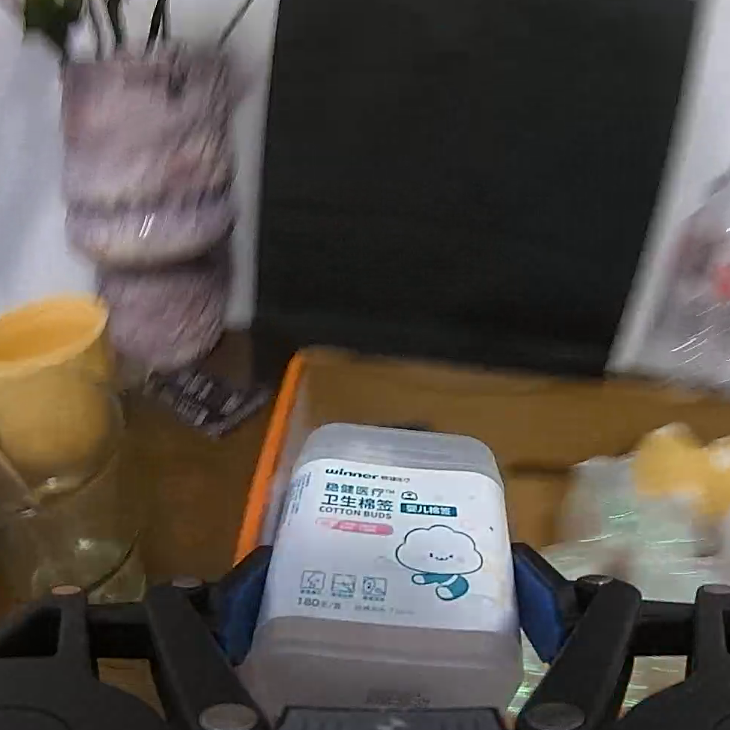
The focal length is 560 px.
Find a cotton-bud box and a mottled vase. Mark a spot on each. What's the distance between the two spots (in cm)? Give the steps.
Cotton-bud box: pixel (387, 545), depth ≈ 12.6 cm
Mottled vase: pixel (152, 216), depth ≈ 31.5 cm
Gap in the image plane ≈ 22.0 cm
Depth gap = 31.5 − 12.6 = 18.9 cm
Total distance = √(gap in the image plane² + depth gap²) = √(22.0² + 18.9²) = 29.0 cm
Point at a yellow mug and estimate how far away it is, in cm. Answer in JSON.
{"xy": [40, 373], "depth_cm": 25.8}
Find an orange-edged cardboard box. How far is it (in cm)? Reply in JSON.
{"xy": [268, 455], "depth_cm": 22.7}
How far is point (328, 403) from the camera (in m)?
0.315
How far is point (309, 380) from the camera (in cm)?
30.4
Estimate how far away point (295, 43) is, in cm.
26.1
